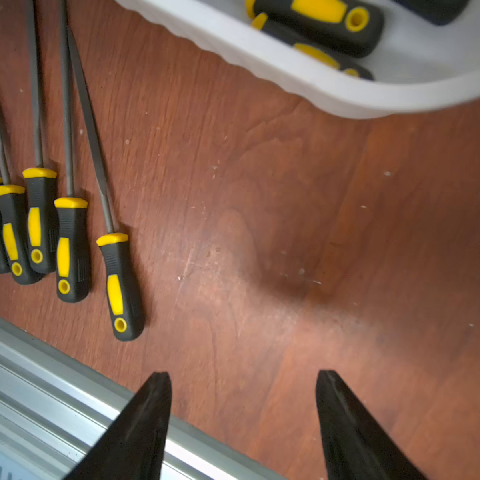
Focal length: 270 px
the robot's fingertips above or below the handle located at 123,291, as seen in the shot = below
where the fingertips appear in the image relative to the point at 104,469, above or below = above
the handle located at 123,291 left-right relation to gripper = left
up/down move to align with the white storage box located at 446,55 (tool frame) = up by 10.1 cm
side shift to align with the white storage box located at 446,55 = right by 8.5 cm
